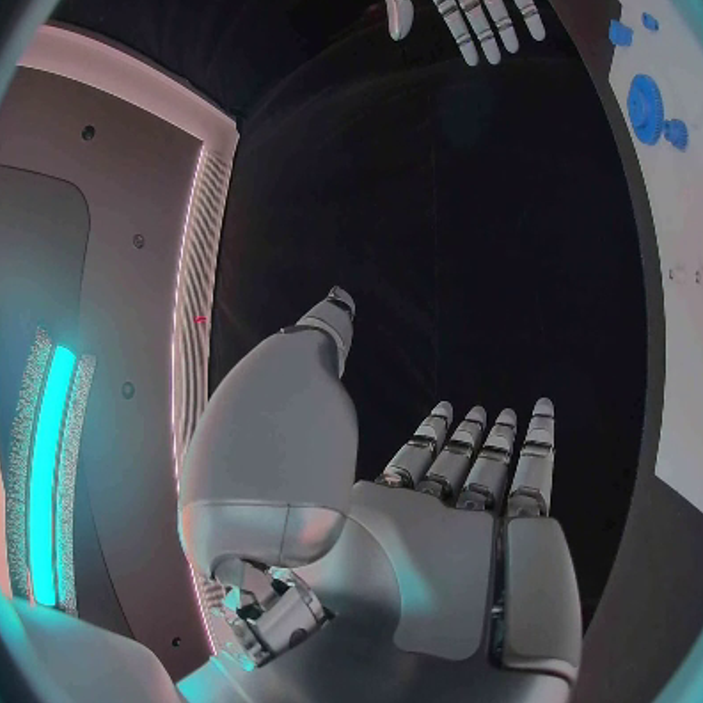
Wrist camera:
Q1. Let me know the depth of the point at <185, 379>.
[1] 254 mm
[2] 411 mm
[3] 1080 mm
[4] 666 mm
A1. [3] 1080 mm

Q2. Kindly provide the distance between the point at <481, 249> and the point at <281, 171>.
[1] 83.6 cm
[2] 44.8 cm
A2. [1] 83.6 cm

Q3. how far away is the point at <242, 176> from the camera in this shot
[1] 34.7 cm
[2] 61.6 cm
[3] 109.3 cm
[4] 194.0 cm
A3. [3] 109.3 cm

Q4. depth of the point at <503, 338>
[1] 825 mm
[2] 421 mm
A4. [2] 421 mm

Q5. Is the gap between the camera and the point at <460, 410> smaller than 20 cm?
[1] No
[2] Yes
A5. [1] No

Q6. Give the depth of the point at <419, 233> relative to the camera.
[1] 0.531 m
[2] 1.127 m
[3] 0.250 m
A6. [1] 0.531 m

